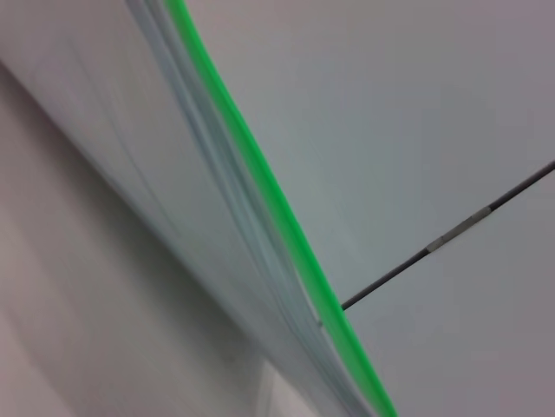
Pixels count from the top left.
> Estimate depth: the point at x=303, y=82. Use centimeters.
around 33.7 centimetres
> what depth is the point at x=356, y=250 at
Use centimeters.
around 34.3 centimetres
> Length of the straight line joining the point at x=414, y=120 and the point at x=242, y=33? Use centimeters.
around 12.3 centimetres
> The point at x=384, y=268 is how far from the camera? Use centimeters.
around 34.0 centimetres
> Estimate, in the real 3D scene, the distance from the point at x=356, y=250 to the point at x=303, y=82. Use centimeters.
around 11.4 centimetres
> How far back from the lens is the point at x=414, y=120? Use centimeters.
around 32.6 centimetres
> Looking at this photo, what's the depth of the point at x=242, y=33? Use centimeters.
around 34.0 centimetres
